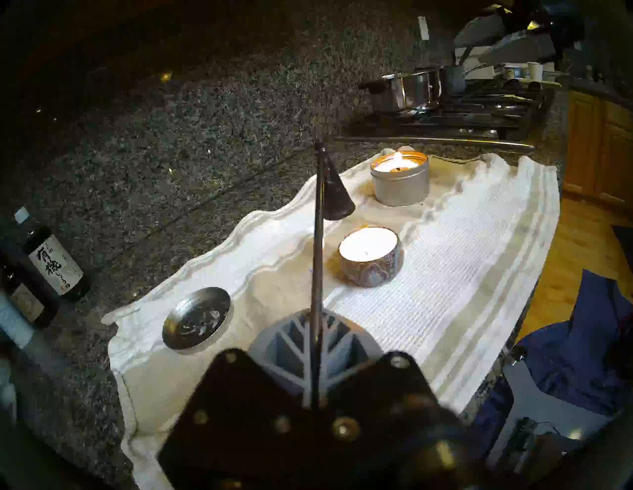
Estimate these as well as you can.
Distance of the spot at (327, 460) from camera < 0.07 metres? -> Yep.
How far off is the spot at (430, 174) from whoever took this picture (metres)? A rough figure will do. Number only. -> 0.37
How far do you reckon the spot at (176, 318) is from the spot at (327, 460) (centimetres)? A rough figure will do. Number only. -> 27
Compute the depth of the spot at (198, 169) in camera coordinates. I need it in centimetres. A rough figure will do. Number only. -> 55
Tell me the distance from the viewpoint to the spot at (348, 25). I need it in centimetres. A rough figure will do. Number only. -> 67
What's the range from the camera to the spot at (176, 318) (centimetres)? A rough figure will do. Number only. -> 26
